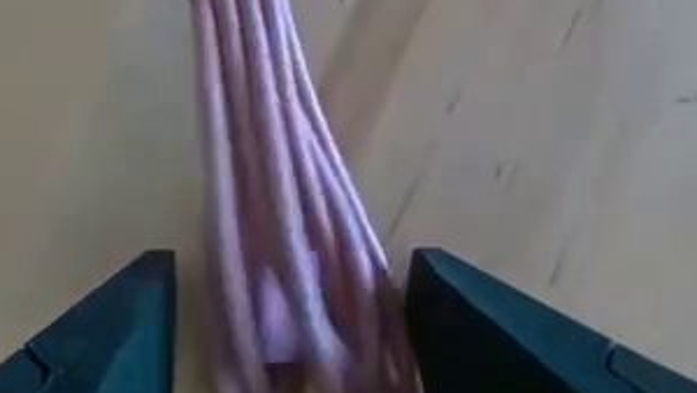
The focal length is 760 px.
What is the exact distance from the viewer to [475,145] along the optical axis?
118 millimetres

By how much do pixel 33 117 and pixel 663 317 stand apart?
0.322 ft

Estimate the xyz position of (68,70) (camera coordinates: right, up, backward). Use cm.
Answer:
(-4.4, 2.0, -11.4)

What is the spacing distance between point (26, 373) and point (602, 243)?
8.4cm

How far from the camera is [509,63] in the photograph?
12.0 cm

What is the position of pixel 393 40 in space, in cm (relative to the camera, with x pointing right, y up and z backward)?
(0.7, 2.4, -11.9)

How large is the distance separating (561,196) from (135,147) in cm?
6.4

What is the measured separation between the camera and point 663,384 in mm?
73

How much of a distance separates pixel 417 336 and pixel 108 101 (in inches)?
2.28

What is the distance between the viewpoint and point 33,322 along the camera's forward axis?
0.356 ft

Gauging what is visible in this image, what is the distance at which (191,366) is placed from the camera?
0.110 m

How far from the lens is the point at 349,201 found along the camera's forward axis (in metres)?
0.109

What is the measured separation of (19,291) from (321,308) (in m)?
0.046

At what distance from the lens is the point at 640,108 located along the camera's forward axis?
121 millimetres

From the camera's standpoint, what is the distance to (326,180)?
0.108 metres

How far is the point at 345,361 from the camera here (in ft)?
0.347

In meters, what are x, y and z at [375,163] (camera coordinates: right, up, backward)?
(0.004, 0.005, -0.116)

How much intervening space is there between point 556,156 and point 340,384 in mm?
47
